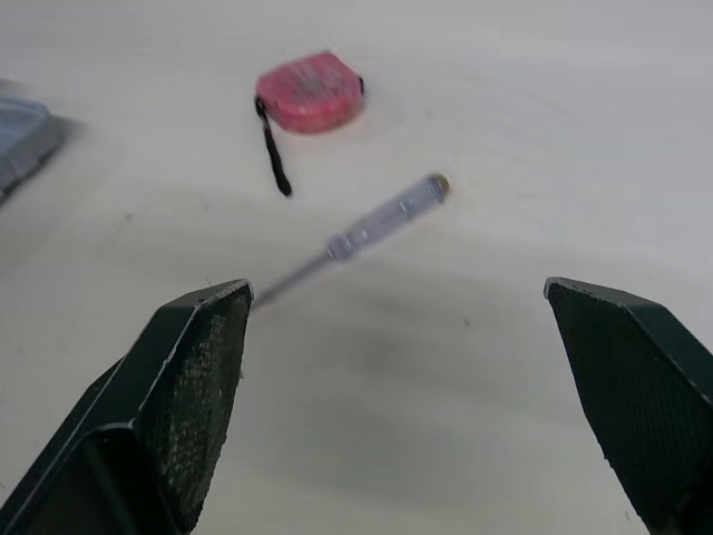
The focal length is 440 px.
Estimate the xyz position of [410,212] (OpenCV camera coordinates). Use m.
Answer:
(0.027, -0.028, 0.221)

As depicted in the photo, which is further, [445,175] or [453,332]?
[445,175]

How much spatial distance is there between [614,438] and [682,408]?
1.9cm

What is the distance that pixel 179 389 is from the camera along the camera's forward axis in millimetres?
64

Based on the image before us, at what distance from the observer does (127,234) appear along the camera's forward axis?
0.718 feet

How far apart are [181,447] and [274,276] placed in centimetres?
13.7

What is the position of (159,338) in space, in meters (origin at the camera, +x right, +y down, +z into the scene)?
(-0.030, 0.011, 0.066)

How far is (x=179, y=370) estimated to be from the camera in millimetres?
65

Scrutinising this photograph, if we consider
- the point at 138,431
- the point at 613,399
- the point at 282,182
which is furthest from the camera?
the point at 282,182

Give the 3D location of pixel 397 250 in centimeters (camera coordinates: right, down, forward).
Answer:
(1.9, -0.8, 20.7)

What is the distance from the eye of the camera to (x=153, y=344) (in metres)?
0.065

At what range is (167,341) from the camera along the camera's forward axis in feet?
0.214

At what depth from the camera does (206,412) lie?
2.88 inches

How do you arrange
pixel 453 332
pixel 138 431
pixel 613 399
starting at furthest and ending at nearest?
pixel 453 332 → pixel 613 399 → pixel 138 431

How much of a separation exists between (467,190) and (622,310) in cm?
16.5

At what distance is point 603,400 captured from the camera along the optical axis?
0.261ft

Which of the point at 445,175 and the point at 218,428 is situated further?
the point at 445,175

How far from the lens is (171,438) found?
62mm

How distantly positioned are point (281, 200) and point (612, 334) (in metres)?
0.182

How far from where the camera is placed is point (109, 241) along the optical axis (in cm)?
21.6
